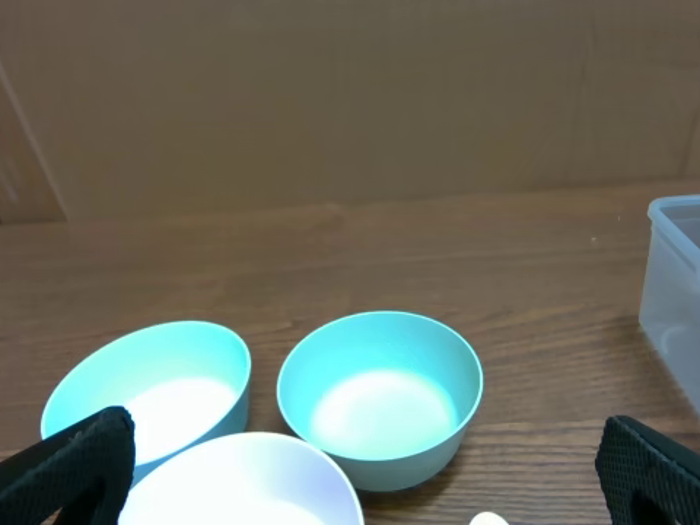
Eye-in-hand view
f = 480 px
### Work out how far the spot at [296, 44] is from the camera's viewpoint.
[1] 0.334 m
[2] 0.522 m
[2] 0.522 m

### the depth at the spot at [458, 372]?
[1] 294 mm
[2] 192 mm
[1] 294 mm

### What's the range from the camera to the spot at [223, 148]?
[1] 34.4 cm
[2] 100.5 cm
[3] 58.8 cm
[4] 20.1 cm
[3] 58.8 cm

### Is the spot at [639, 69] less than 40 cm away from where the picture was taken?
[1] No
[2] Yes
[1] No

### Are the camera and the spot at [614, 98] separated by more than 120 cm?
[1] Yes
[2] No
[2] No

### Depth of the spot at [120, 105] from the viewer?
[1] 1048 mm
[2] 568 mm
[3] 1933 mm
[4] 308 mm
[2] 568 mm

